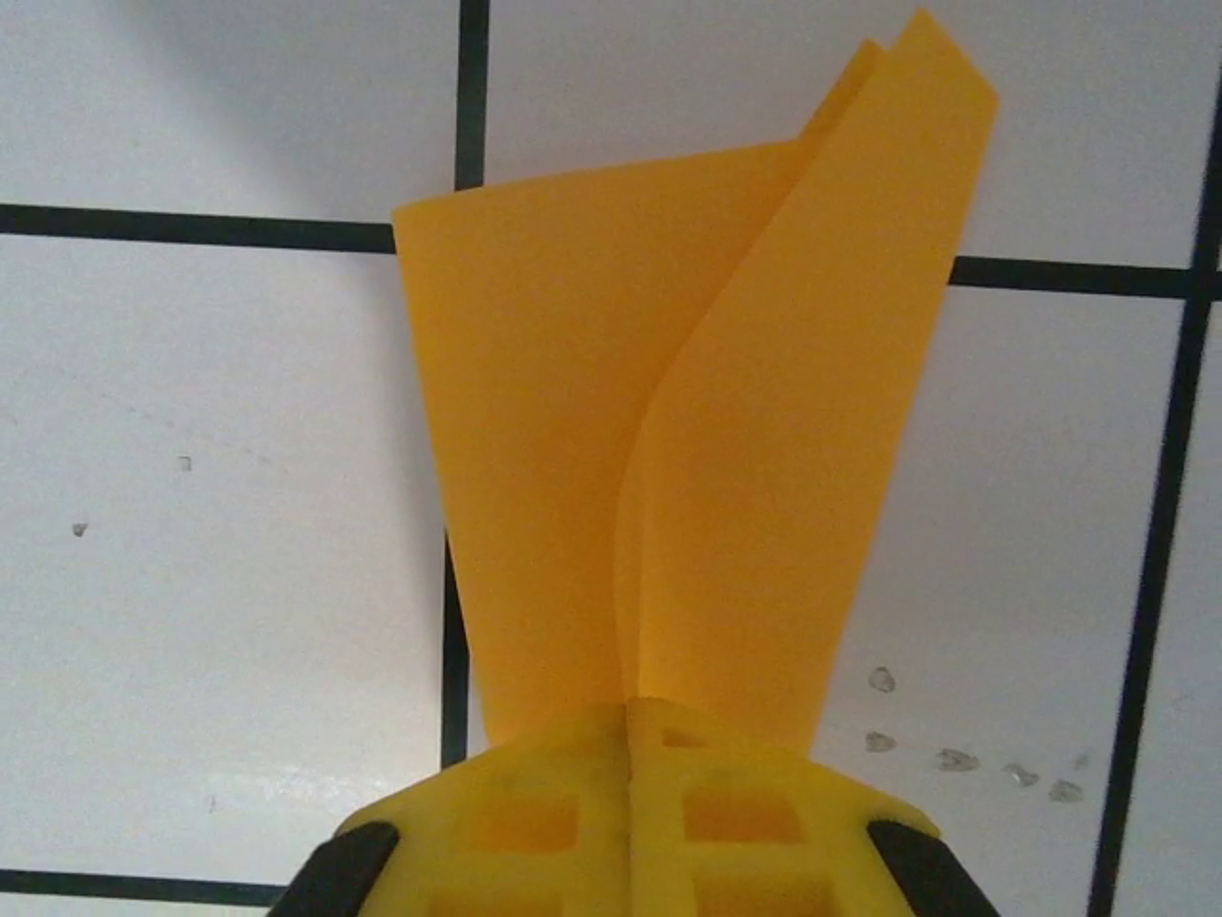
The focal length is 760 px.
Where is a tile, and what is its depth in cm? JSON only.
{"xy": [222, 514], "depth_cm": 10.8}
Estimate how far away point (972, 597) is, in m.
0.108
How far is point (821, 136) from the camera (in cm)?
9.9
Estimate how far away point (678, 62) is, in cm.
9.8
